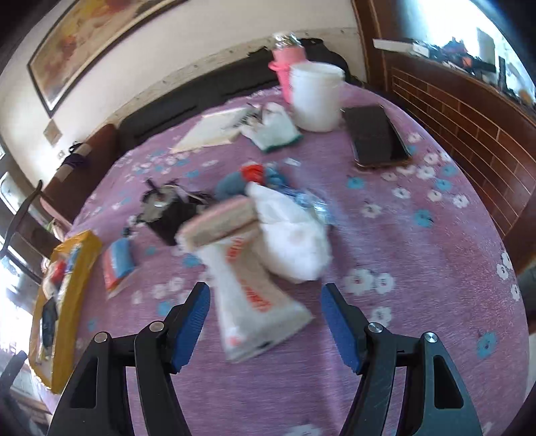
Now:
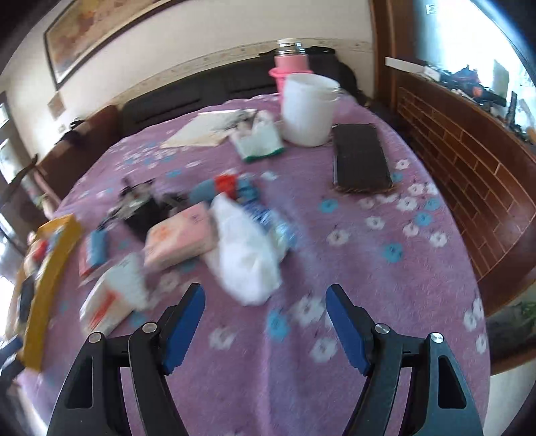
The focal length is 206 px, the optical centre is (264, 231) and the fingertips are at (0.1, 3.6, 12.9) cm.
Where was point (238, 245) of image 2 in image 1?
[282, 226]
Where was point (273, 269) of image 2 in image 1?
[323, 243]
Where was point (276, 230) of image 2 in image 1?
[314, 209]
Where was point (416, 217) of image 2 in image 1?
[436, 183]
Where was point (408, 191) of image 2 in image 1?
[424, 160]
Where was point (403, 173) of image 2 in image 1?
[416, 145]
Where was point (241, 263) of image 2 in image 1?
[288, 242]
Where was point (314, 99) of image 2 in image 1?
[321, 86]
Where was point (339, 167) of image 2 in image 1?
[357, 146]
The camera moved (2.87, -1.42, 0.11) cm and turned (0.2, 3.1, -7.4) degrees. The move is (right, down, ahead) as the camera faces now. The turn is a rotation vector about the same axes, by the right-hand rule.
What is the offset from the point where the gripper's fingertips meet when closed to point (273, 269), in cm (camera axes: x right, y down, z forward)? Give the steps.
Same point in image 1: (323, 243)
Lens distortion: small
With the camera's turn undone = (323, 243) rotated by (-0.2, -3.1, 7.4) degrees = (309, 250)
Parallax in x = 309 − 273 = 36 px
Pixels from centre = 309 − 264 = 45 px
Depth = (focal length × move right − pixels from centre × move ahead) ÷ parallax = (206 × 2.87 − 45 × 0.11) ÷ 36 = (591.22 − 4.95) ÷ 36 = 586.27 ÷ 36 = 16.3 cm
Right of the camera = (x − centre x) × depth ÷ focal length = (273 − 264) × 16.3 ÷ 206 = 0.7 cm
Down from the camera = (y − centre y) × depth ÷ focal length = (269 − 231) × 16.3 ÷ 206 = 3.0 cm
From the fingertips = (right, down, depth) − fingertips = (0.7, 3.0, 16.3) − (0.1, 3.6, 12.9) = (0.6, -0.6, 3.4) cm
Would closing now pinch that exact spot? no
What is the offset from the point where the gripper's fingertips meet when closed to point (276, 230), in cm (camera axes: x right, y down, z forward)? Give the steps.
Same point in image 1: (314, 209)
Lens distortion: small
With the camera's turn undone = (314, 209) rotated by (-0.2, -3.1, 7.4) degrees = (305, 216)
Parallax in x = 305 − 276 = 29 px
Pixels from centre = 305 − 264 = 41 px
Depth = (focal length × move right − pixels from centre × move ahead) ÷ parallax = (206 × 2.87 − 41 × 0.11) ÷ 29 = (591.22 − 4.51) ÷ 29 = 586.71 ÷ 29 = 20.2 cm
Right of the camera = (x − centre x) × depth ÷ focal length = (276 − 264) × 20.2 ÷ 206 = 1.2 cm
Down from the camera = (y − centre y) × depth ÷ focal length = (230 − 231) × 20.2 ÷ 206 = -0.1 cm
From the fingertips = (right, down, depth) − fingertips = (1.2, -0.1, 20.2) − (0.1, 3.6, 12.9) = (1.1, -3.7, 7.3) cm
Would closing now pinch that exact spot? no
